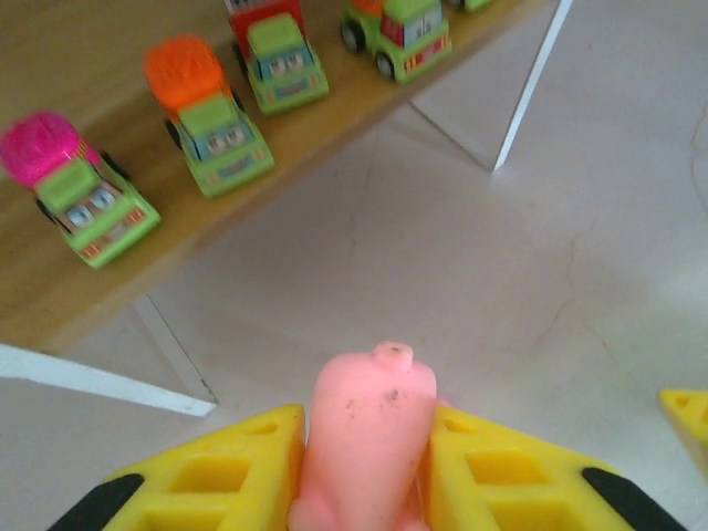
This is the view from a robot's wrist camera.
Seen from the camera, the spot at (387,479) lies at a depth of 7.1cm.
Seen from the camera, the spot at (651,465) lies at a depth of 26.4cm.
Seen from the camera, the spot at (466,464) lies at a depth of 6.6cm.
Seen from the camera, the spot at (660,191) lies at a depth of 33.4cm.
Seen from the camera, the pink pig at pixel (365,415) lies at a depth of 7.4cm.
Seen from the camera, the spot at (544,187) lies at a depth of 34.2cm.
